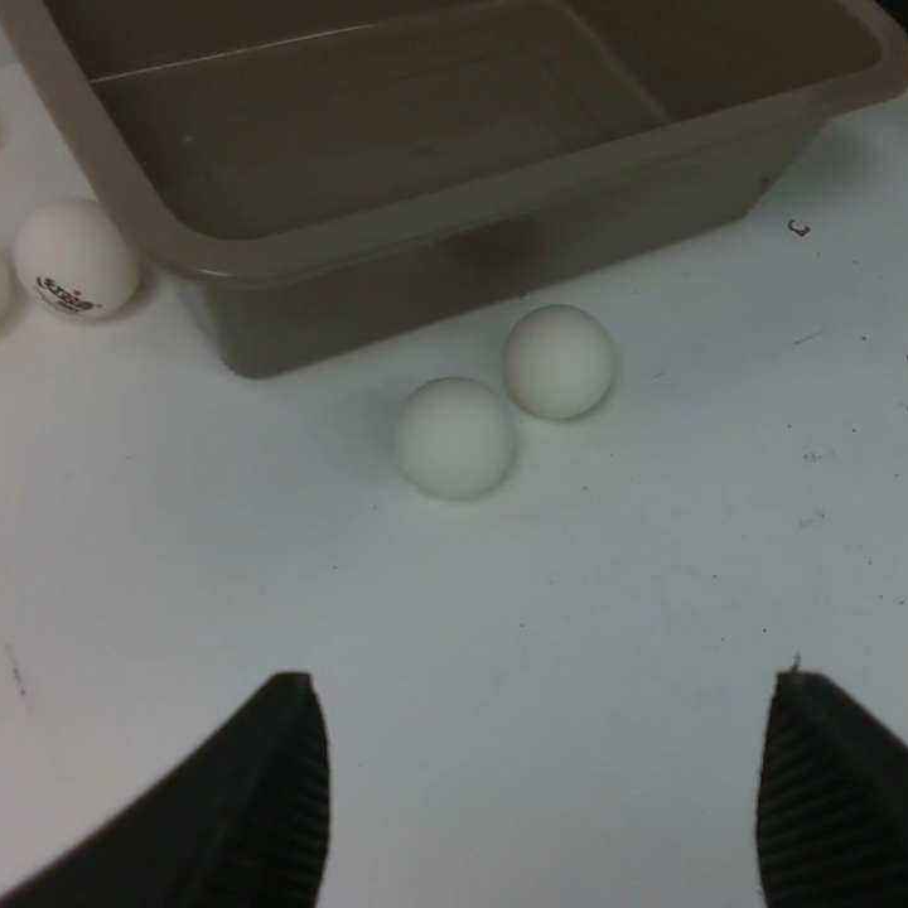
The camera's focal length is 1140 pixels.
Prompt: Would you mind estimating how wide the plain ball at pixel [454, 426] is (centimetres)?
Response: 4.1 cm

